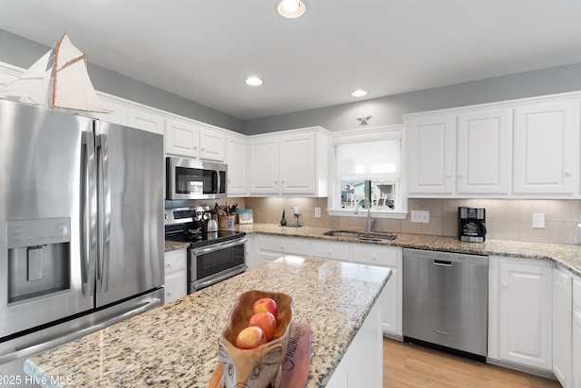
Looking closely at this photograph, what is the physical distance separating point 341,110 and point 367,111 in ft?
1.09

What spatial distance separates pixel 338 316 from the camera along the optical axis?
3.42ft

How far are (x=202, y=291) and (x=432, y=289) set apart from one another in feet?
6.66

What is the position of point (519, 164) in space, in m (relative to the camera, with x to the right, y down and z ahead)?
(1.98, -0.25, 2.40)

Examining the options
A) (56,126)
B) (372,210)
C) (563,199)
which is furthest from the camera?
(372,210)

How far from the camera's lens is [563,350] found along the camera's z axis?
6.21 ft

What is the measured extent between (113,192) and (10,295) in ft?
2.26

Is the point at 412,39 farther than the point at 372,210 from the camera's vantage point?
No

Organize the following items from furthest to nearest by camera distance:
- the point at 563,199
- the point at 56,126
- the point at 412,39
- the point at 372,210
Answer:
1. the point at 372,210
2. the point at 563,199
3. the point at 412,39
4. the point at 56,126

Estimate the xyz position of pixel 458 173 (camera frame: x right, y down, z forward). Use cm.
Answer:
(158, -19, 261)

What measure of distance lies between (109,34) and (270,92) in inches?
62.5

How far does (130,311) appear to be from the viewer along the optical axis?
1.81 m

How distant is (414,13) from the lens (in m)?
1.79

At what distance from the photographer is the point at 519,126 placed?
240 centimetres

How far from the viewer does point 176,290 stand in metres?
2.39

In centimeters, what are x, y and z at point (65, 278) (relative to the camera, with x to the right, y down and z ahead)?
(-125, 47, 152)

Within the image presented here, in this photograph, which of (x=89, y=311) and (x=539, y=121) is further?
(x=539, y=121)

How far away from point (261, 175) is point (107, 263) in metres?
2.33

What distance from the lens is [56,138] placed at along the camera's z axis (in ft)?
4.81

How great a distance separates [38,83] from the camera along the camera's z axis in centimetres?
157

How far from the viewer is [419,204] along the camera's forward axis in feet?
10.1

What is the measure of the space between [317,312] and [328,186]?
2.65 m
